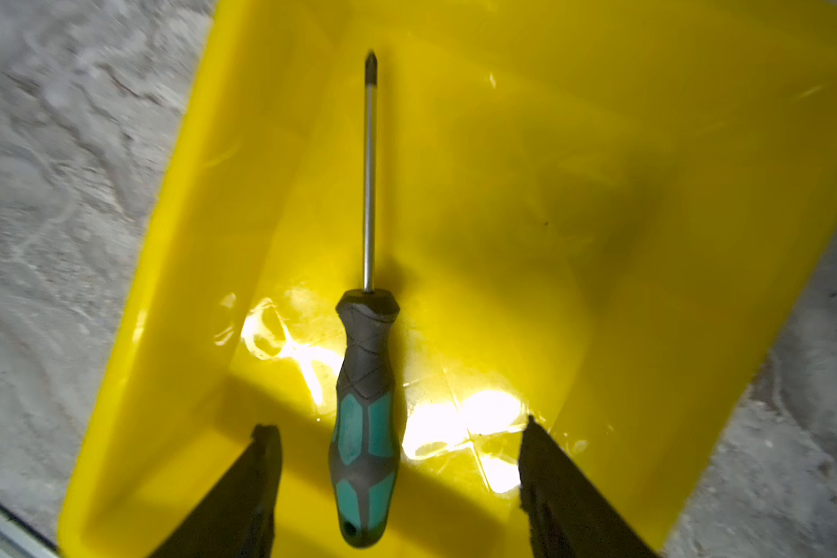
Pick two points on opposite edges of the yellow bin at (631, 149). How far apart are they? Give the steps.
Actual size ≈ 18.1 cm
Edge pixels: (161, 189), (757, 369)
Size in the image = √((757 - 161)² + (369 - 189)²) = 623 px
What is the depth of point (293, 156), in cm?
17.4
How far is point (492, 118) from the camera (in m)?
0.170
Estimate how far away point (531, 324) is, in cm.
17.3
